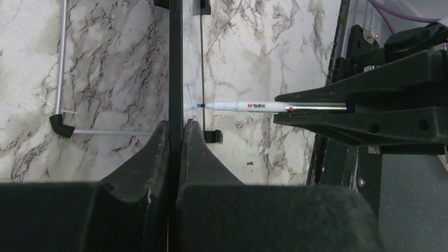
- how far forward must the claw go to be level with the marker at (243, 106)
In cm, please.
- 8.3cm
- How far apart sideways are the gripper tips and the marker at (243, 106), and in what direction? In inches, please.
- Right 2.0in
